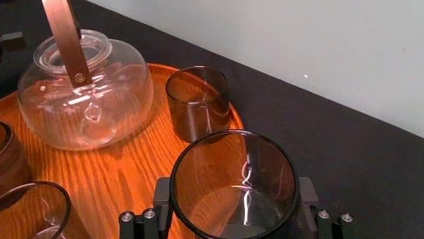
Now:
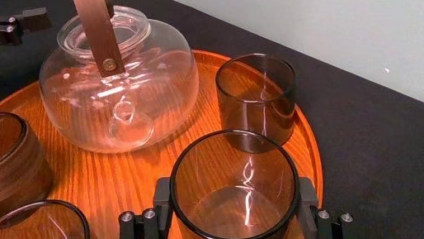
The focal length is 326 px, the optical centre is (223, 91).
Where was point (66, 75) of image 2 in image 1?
[42, 87]
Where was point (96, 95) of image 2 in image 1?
[68, 103]
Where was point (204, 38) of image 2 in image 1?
[156, 52]
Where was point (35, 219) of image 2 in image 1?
[26, 199]
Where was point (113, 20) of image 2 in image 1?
[81, 41]
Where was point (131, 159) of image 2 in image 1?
[98, 154]
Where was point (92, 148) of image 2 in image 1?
[64, 147]
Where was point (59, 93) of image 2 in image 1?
[36, 101]
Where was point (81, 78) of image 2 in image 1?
[52, 90]
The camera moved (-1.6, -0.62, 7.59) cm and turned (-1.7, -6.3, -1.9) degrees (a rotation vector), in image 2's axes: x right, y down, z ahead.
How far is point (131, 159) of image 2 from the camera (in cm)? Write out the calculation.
Match in image 1: (98, 154)
Lens distortion: small
With the camera's turn undone = (98, 154) rotated by (1.7, 6.3, 1.9) degrees = (136, 139)
Disparity in y = 139 − 159 = -20 px
Pixels from centre = 139 − 91 = 48 px
Depth = (focal length × move down − pixels from centre × move ahead) ÷ disparity = (326 × (-0.62) − 48 × 7.59) ÷ (-20) = (-202.12 − 364.32) ÷ (-20) = -566.44 ÷ (-20) = 28.3 cm
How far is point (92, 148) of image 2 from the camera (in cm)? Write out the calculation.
Match in image 1: (64, 147)
Lens distortion: small
With the camera's turn undone = (64, 147) rotated by (1.7, 6.3, 1.9) degrees = (105, 130)
Disparity in y = 130 − 148 = -18 px
Pixels from centre = 130 − 91 = 39 px
Depth = (focal length × move down − pixels from centre × move ahead) ÷ disparity = (326 × (-0.62) − 39 × 7.59) ÷ (-18) = (-202.12 − 296.01) ÷ (-18) = -498.13 ÷ (-18) = 27.7 cm
